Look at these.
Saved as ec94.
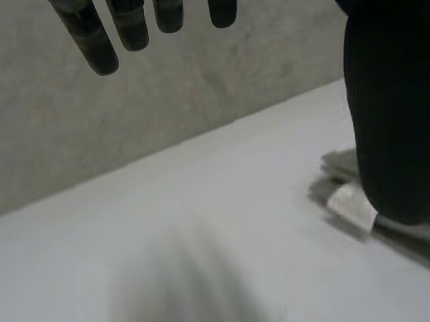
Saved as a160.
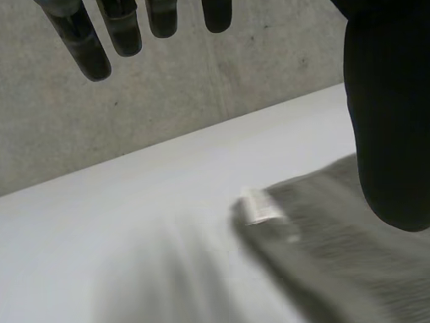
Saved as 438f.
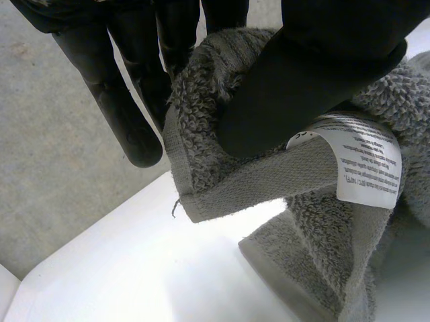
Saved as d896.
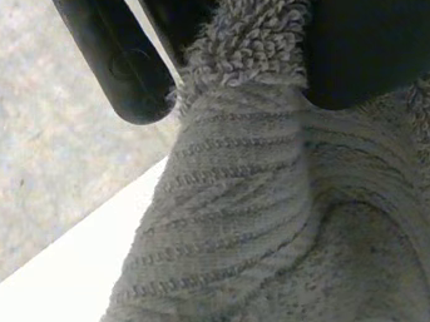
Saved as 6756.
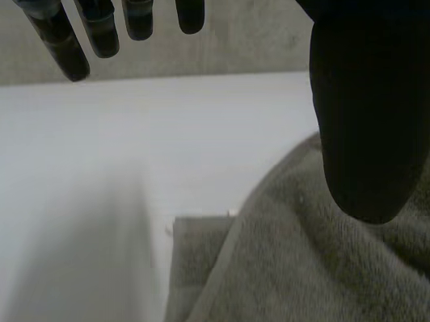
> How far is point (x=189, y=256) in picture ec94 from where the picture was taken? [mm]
about 406 mm
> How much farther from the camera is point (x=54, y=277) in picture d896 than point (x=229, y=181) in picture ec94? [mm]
187 mm
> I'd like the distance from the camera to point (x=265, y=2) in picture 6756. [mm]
about 676 mm
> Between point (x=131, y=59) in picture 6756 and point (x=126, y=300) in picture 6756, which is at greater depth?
point (x=131, y=59) in picture 6756
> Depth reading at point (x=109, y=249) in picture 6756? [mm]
about 341 mm
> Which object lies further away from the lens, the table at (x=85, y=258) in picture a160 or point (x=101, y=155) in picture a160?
point (x=101, y=155) in picture a160
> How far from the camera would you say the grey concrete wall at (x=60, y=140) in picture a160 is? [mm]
about 635 mm
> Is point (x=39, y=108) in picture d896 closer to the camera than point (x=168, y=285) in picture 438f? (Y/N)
N
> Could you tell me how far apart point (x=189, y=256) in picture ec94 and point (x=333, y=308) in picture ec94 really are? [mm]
about 183 mm
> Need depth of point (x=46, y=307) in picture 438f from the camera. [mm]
about 485 mm
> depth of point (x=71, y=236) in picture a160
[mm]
about 480 mm
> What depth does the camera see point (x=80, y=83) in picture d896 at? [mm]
about 757 mm
